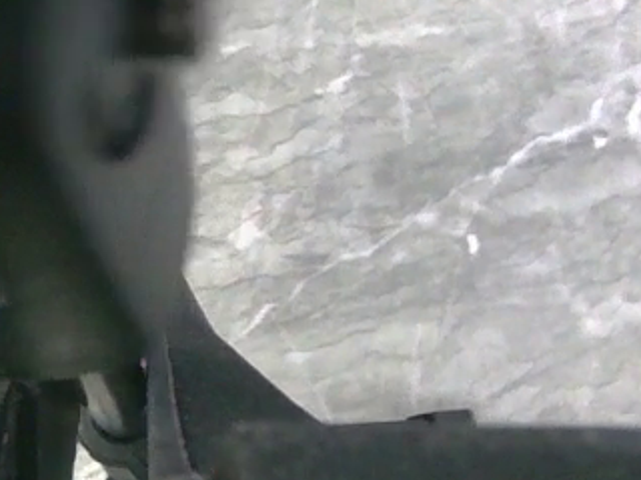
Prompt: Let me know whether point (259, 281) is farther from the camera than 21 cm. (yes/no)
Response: yes

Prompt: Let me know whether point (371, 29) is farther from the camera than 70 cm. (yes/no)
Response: no

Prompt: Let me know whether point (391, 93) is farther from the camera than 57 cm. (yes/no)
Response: no

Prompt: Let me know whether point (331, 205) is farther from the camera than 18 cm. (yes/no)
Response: yes

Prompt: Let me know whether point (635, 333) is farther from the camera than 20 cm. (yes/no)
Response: yes

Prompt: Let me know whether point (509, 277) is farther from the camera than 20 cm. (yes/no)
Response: yes

